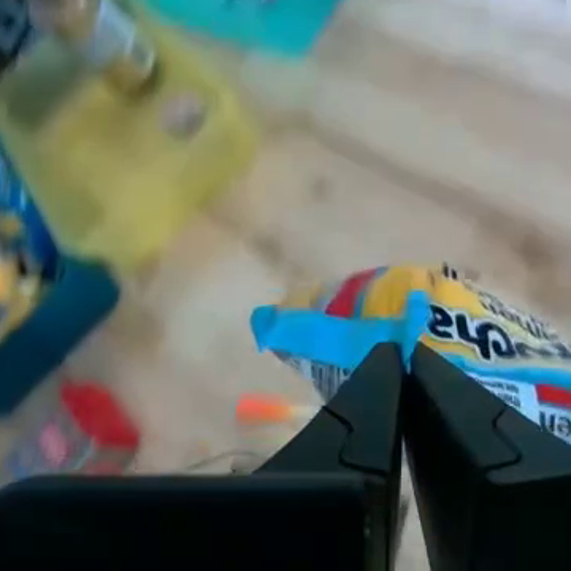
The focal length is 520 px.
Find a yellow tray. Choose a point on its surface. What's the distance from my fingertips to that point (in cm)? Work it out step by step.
Where the fingertips would meet: at (410, 369), depth ≈ 10.9 cm
Yellow tray: at (121, 176), depth ≈ 51.0 cm
Forward = object depth − fingertip depth = 51.0 − 10.9 = 40.1 cm
Right of the fingertips ≈ -24.8 cm
Down from the fingertips ≈ -12.2 cm
Straight-line distance = √(forward² + right² + down²) = √(40.1² + (-24.8)² + (-12.2)²) = 48.7 cm
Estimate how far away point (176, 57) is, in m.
0.534
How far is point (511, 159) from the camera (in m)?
0.379
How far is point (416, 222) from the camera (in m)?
0.388
